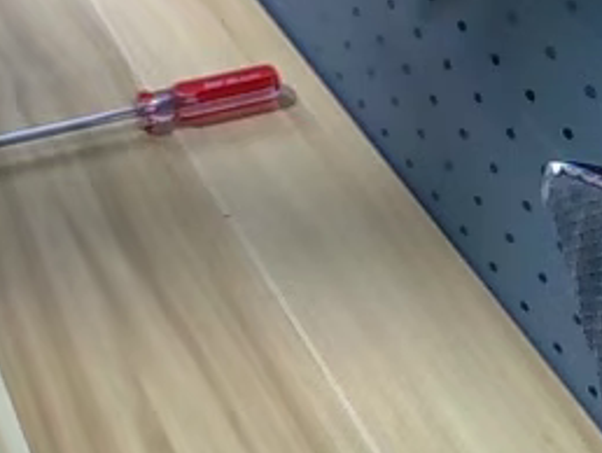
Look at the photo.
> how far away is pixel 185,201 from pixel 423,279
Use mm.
roughly 128mm
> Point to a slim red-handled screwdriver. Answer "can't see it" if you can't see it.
131,110
